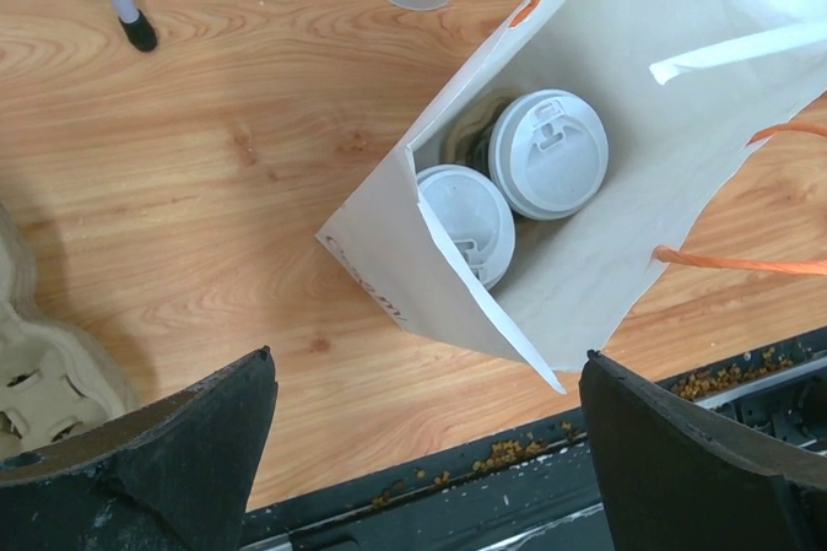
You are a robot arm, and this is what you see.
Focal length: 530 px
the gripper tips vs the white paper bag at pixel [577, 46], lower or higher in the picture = lower
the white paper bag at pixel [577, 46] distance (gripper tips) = 0.302 meters
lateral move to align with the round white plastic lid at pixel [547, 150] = right 0.080 meters
